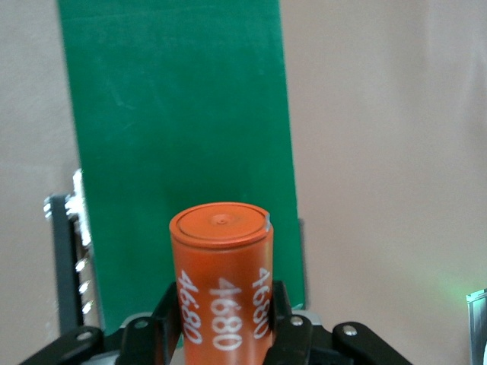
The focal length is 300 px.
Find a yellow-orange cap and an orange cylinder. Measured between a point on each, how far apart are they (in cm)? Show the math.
Yellow-orange cap: pixel (214, 224), depth ≈ 13.2 cm
Orange cylinder: pixel (222, 239), depth ≈ 11.7 cm
Gap in the image plane ≈ 0.6 cm
Depth gap = 13.2 - 11.7 = 1.5 cm
Straight-line distance = √(gap in the image plane² + depth gap²) = √(0.6² + 1.5²) = 1.6 cm
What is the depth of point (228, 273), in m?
0.119
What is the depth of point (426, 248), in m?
0.392
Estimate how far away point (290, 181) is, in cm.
23.0
